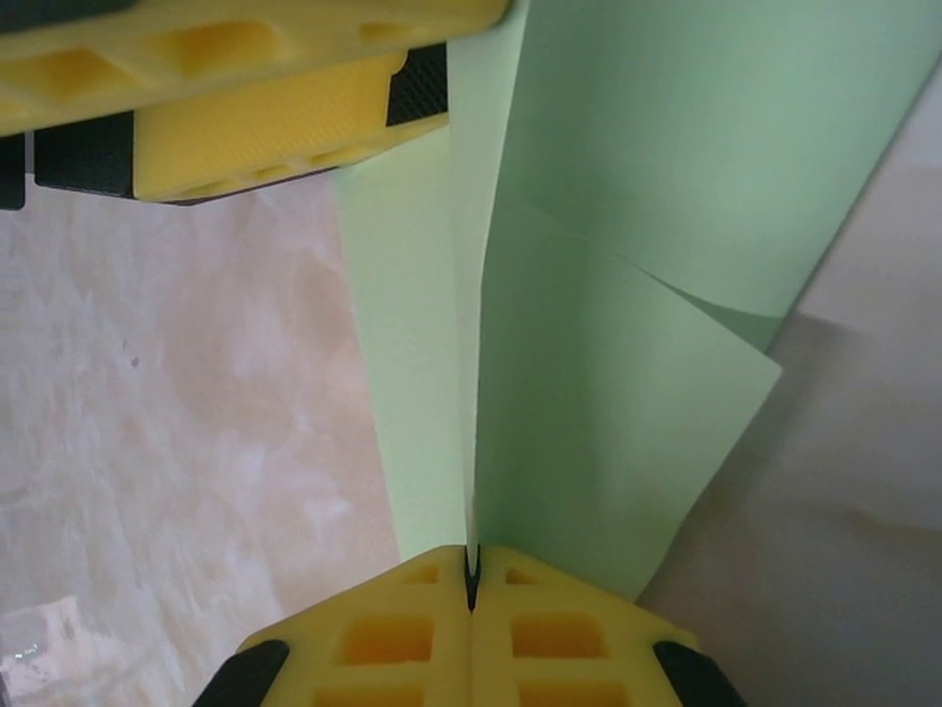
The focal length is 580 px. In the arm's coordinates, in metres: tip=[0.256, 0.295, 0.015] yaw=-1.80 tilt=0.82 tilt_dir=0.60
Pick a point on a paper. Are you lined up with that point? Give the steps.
Paper: pixel (618, 367)
Spot straight below the gripper: (491, 572)
Error right in the picture ≈ 0.023 m
Error up in the picture ≈ 0.033 m
Picture right, in the arm's axes = (cos(yaw), sin(yaw)) = (cos(-1.80), sin(-1.80)) = (-0.227, -0.974)
Picture up, in the arm's axes = (-sin(yaw), cos(yaw)) = (0.974, -0.227)
Move = error right × picture right + error up × picture up = 0.023 × (-0.227, -0.974) + 0.033 × (0.974, -0.227) = (0.027, -0.030) m
Goal = tip + move = (0.256, 0.295) + (0.027, -0.030) = (0.283, 0.265) m
Distance to move = √(0.027² + (-0.030)²) = 0.040 m
Lined up (within 0.02 m)? 0.040 ≥ 0.02, so no
